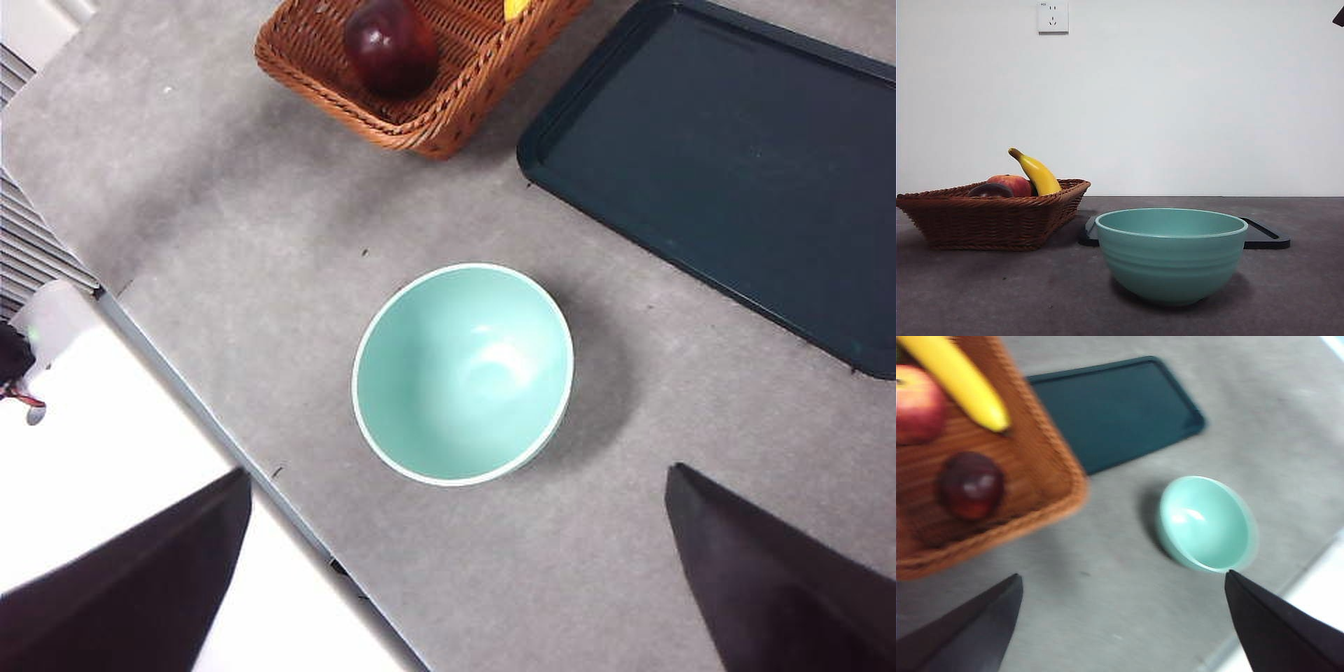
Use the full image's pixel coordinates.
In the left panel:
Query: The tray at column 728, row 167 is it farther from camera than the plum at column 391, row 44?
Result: no
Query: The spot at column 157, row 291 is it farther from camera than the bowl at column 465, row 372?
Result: yes
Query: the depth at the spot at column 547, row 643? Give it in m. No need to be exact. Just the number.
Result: 0.32
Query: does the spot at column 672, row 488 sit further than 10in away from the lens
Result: no
